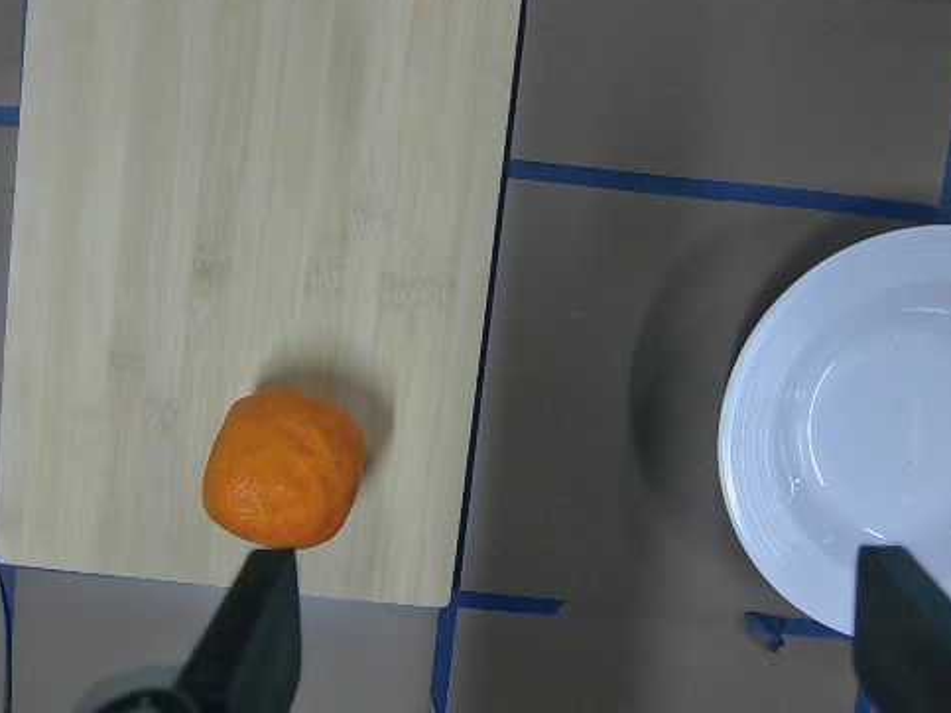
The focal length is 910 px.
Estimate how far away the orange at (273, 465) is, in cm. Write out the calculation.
Actual size ≈ 6.9 cm
Edge pixels: (215, 442), (354, 498)
Size in pixels = √((354 − 215)² + (498 − 442)²) = 150 px
Distance = focal length × actual size / size in pixels = 910 × 6.9 / 150 = 41.9 cm
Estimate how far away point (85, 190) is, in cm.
46.2
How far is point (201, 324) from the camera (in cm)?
47.1
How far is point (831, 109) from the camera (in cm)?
48.1
